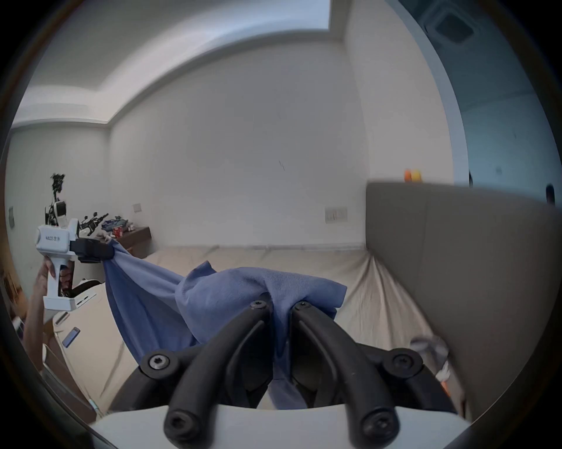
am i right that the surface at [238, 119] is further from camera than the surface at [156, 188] no
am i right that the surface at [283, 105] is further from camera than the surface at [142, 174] no
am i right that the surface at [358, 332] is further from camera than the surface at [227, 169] no
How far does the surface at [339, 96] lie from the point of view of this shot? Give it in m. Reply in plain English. From the viewpoint of this photo, the surface at [339, 96] is 1.002 m away.
